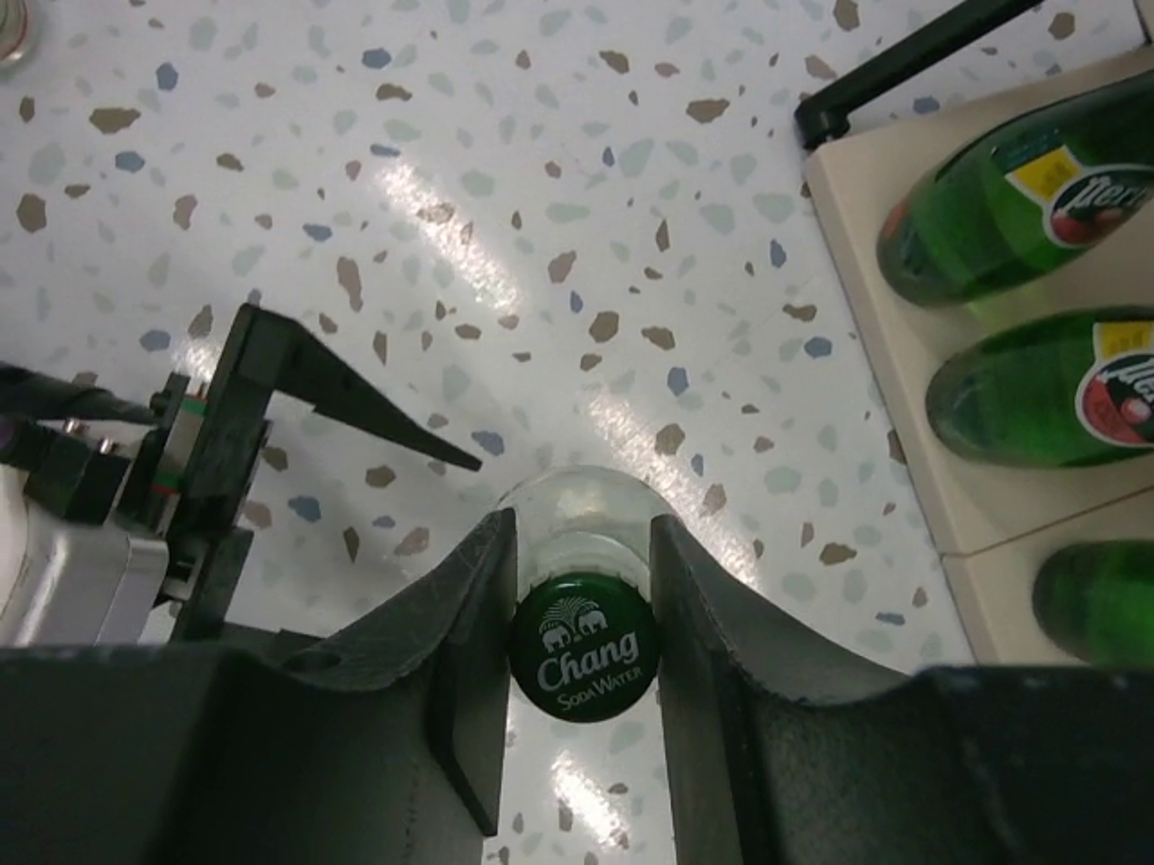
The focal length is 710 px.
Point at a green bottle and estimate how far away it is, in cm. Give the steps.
Location: (1032, 193)
Endpoints: (995, 129), (1063, 264)
Apparent span = sqrt((1063 - 995)^2 + (264 - 129)^2) = 151 px
True span: about 6.1 cm
Depth = focal length * true span / apparent span = 710 * 6.1 / 151 = 28.7 cm
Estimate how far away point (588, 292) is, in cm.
39.0
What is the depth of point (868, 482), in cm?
39.2
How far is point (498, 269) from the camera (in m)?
0.39
